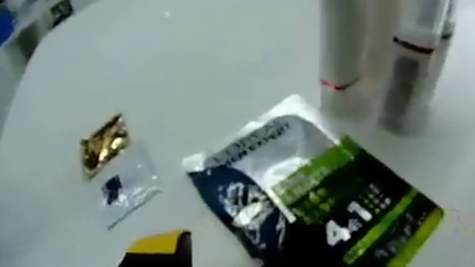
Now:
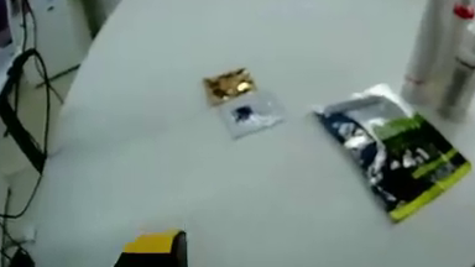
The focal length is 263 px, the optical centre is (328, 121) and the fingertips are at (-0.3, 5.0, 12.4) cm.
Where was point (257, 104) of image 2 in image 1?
[127, 171]
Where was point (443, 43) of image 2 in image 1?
[368, 17]
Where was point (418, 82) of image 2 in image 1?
[340, 86]
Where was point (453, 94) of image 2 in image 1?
[400, 100]
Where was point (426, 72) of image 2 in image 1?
[348, 67]
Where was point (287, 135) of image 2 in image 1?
[162, 215]
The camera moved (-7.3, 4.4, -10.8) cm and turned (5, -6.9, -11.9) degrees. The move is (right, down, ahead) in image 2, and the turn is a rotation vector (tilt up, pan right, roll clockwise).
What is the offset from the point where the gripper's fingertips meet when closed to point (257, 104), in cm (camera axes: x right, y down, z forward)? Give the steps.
In image 1: (127, 171)
Lens distortion: too large to triangulate
Depth ≈ 30.0 cm
Right of the camera = (x − centre x) × depth / focal length = (257 − 328) × 30.0 / 263 = -8.1 cm
Down from the camera = (y − centre y) × depth / focal length = (104 − 121) × 30.0 / 263 = -1.9 cm
From the fingertips = (right, down, depth) − fingertips = (-8.1, -1.9, 30.0) − (-0.3, 5.0, 12.4) = (-7.8, -6.9, 17.6) cm
Between the fingers? no
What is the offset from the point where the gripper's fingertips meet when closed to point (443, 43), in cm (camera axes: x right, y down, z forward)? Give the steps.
In image 1: (368, 17)
Lens distortion: too large to triangulate
Depth ≈ 28.4 cm
Right of the camera ≈ 13.8 cm
Down from the camera ≈ -9.3 cm
From the fingertips = (right, down, depth) − fingertips = (13.8, -9.3, 28.4) − (-0.3, 5.0, 12.4) = (14.1, -14.3, 16.0) cm
Between the fingers? no
